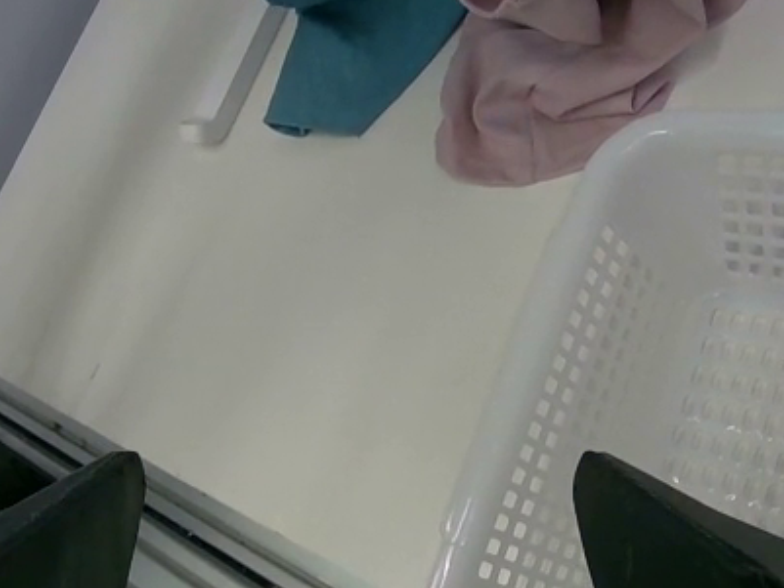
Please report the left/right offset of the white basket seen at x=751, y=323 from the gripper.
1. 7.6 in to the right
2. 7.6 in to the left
1

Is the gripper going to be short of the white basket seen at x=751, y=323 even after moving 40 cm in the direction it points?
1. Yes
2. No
2

